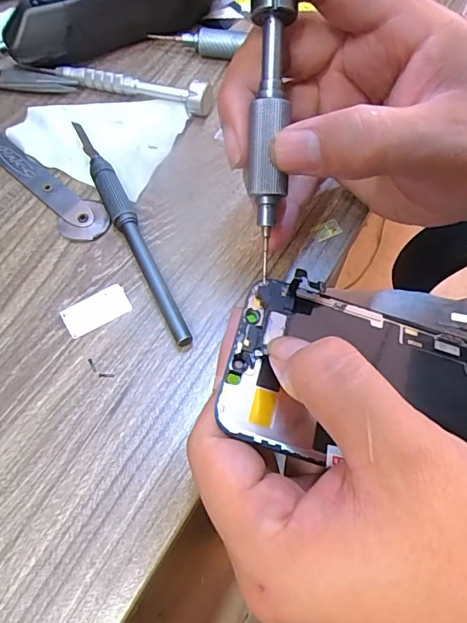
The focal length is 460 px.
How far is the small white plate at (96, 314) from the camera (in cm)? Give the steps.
Edge pixels: (65, 327), (126, 295)
True span across the line of sight ≈ 3.3 cm
Span in the image = √((126 - 65)² + (327 - 295)²) = 69 px
Depth = focal length · true span / span in the image = 460 · 3.3 / 69 = 22.0 cm
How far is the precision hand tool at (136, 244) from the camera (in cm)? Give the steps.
Edge pixels: (79, 124), (185, 347)
True span across the line of sight ≈ 12.7 cm
Span in the image = √((185 - 79)² + (347 - 124)²) = 247 px
Depth = focal length · true span / span in the image = 460 · 12.7 / 247 = 23.7 cm
